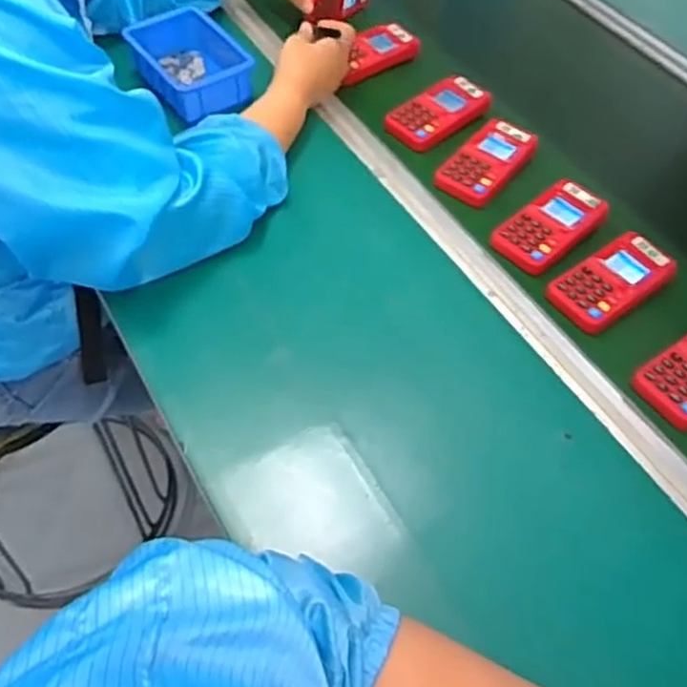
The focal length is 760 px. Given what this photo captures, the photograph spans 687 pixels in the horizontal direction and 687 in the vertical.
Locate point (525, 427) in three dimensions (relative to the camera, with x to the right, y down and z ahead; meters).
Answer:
(0.151, 0.069, 0.622)

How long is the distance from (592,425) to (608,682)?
7.66 inches

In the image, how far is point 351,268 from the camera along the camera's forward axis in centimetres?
72.9

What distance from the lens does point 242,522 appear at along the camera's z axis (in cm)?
56.4

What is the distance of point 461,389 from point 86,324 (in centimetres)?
40.6

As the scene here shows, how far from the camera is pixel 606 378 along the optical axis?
641mm

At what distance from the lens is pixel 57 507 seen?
4.330 ft

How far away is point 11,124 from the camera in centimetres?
56.1

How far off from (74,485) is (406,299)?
84.5cm

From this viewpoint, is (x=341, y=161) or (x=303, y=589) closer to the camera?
(x=303, y=589)

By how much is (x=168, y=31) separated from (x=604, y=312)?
593 millimetres

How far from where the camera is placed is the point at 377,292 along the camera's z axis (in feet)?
2.350

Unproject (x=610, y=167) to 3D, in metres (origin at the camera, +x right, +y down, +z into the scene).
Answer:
(0.476, -0.314, 1.314)

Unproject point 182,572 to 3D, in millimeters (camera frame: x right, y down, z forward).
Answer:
(-78, 112, 382)

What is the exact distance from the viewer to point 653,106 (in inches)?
48.61

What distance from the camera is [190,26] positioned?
883 mm

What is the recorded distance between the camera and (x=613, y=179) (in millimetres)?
1325

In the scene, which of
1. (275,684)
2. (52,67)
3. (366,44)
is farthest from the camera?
(366,44)

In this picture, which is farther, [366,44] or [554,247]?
[366,44]

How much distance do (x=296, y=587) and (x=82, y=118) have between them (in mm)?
383

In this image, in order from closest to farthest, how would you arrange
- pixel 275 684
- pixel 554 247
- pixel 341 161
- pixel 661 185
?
pixel 275 684
pixel 554 247
pixel 341 161
pixel 661 185

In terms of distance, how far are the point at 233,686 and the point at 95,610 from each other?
0.266 feet
